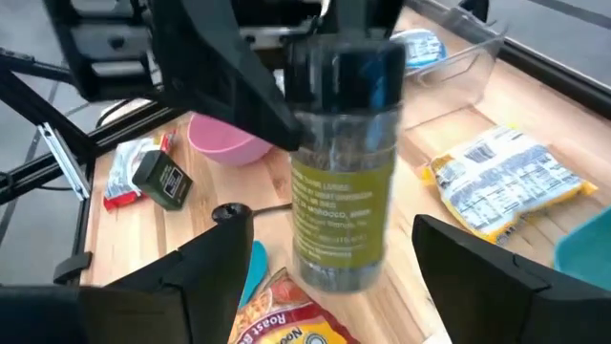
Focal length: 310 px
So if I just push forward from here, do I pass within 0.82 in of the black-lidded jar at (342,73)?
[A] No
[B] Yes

A

